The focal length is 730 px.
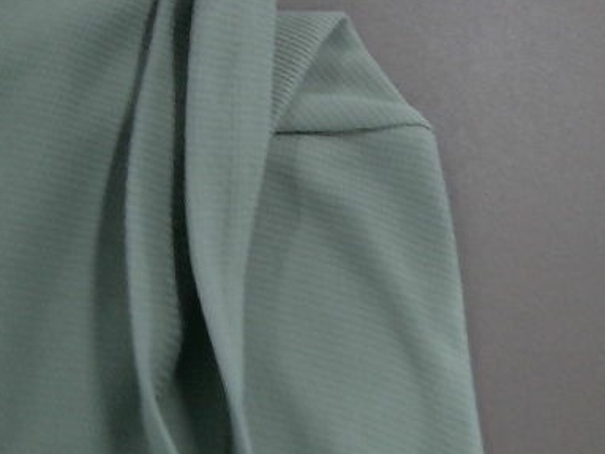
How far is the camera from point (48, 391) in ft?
0.718

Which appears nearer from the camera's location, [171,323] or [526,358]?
[171,323]

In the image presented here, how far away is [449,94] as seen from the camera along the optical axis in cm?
25.2

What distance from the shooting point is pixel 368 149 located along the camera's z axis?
0.243m

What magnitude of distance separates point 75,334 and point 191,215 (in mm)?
48

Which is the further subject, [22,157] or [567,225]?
[567,225]

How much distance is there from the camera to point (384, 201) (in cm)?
24.1

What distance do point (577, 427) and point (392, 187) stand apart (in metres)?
0.099

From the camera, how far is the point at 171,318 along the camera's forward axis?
0.723 feet

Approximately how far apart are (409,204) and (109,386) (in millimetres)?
108

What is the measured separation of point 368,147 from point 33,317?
115 mm

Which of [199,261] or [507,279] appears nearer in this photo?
[199,261]

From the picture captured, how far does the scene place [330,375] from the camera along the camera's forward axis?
0.757 ft

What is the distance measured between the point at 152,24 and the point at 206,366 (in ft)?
0.356

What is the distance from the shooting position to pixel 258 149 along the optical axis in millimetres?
230

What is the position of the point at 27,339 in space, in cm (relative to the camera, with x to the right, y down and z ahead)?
(-7.9, 3.2, 22.0)

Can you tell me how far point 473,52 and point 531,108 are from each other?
0.095 ft

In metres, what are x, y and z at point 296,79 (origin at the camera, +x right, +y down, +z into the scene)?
(-0.002, -0.049, 0.241)

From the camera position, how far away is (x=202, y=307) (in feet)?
0.717

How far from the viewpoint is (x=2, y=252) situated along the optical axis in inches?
8.78

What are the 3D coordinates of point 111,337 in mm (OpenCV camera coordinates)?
(-56, 32, 223)
